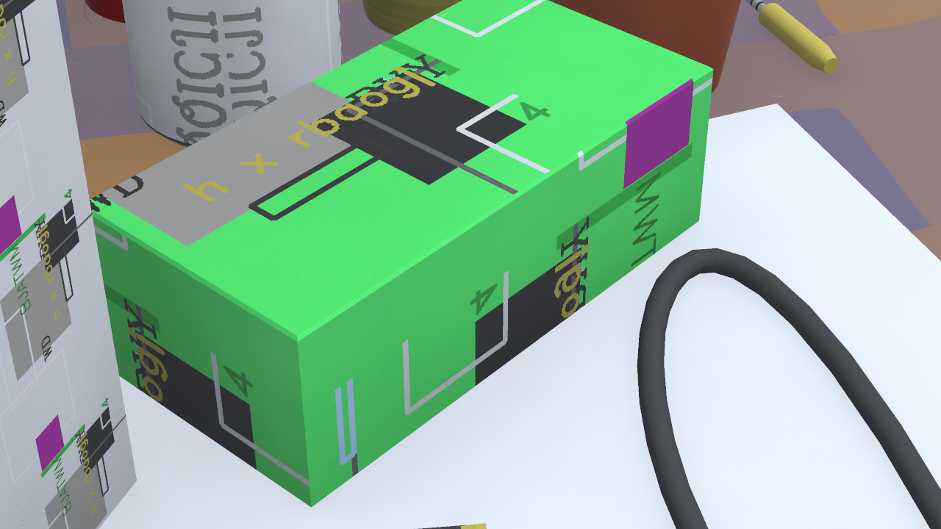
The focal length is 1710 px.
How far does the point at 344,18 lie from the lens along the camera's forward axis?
1.963ft

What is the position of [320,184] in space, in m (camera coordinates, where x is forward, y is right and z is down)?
(0.419, -0.037, -0.020)

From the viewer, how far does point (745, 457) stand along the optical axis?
0.42 metres

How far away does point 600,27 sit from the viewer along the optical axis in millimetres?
481

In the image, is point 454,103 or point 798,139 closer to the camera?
point 454,103

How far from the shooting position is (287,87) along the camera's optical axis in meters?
0.52

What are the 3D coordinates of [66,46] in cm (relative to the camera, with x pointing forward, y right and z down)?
(58.3, -13.8, -7.4)

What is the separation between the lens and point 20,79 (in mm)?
326

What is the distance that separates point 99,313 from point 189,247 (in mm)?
32

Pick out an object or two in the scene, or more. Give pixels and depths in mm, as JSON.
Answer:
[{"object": "box", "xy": [398, 231], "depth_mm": 403}]

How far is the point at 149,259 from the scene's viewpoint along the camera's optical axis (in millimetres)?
400

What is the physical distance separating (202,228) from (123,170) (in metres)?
0.13

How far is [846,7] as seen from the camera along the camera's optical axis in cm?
60.3

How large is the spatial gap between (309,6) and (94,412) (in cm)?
17.1

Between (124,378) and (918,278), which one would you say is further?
(918,278)

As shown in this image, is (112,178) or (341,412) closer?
(341,412)

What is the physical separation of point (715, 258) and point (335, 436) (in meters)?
0.13

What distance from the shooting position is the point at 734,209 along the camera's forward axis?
1.639 feet
